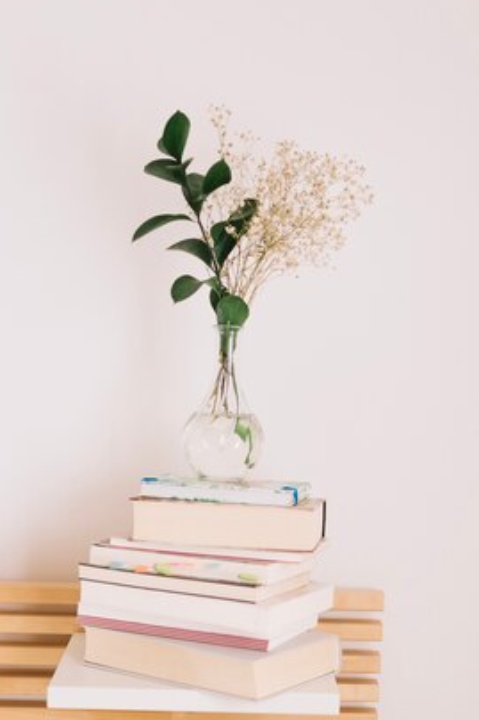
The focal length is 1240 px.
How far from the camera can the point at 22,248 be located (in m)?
2.06

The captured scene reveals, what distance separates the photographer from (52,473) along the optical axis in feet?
6.70

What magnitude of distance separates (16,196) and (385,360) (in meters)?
0.66

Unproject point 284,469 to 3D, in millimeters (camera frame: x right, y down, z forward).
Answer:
(73, 181, 2045)

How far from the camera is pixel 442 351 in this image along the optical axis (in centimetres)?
206

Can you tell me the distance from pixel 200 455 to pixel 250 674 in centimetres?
32

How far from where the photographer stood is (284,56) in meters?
2.07

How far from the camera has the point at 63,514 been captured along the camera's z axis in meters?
2.04

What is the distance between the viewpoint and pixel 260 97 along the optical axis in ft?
6.78

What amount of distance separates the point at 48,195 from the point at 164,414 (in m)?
0.41

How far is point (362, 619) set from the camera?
201cm

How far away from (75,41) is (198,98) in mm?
223

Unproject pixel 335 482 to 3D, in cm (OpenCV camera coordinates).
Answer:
(16, 20, 205)

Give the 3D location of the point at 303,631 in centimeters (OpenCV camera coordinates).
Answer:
(9, 38, 171)

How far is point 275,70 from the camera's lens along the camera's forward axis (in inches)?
81.6

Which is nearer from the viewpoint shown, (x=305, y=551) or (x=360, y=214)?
(x=305, y=551)

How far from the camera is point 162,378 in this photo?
2.04 meters

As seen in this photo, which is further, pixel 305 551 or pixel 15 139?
pixel 15 139

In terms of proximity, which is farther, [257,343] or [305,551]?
[257,343]

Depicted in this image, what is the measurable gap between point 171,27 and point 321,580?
94 centimetres

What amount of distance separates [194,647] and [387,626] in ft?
1.72
